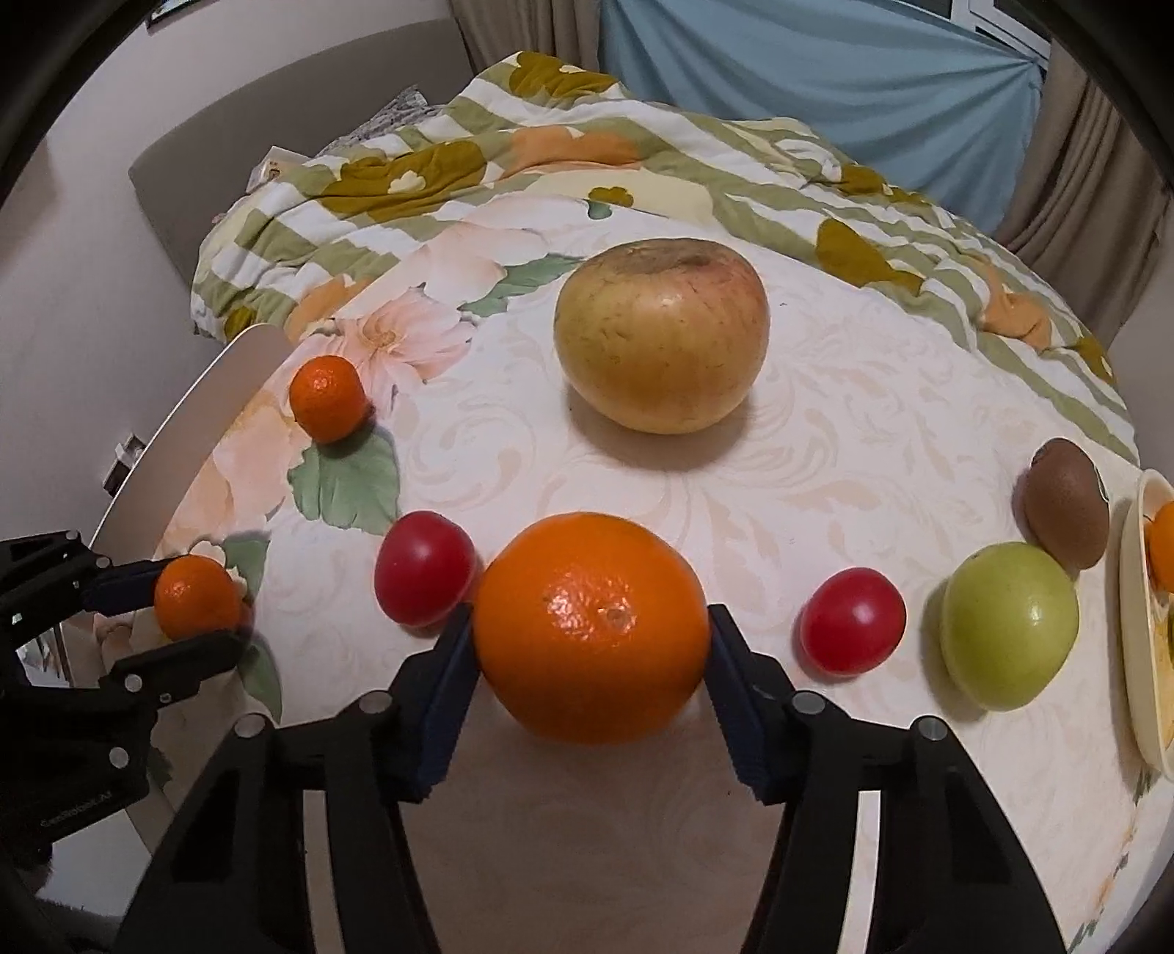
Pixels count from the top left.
(1) If held right in front of the wrist camera, which would block less of the view, the mandarin @ (588, 614) or the red fruit @ (853, 621)?
Solution: the red fruit
(2) A tally swapped the sizes of the two items. Which item, the mandarin @ (588, 614) or the red fruit @ (853, 621), did it record as the large one?
Solution: the red fruit
(3) Suppose you stand behind the camera facing the same way. Which shoulder, right or left, is the red fruit @ (853, 621) closer to?
Solution: right
(4) If I put my fingers on the left side of the red fruit @ (853, 621), from the camera's view, are they between the red fruit @ (853, 621) and the mandarin @ (588, 614)?
Solution: yes
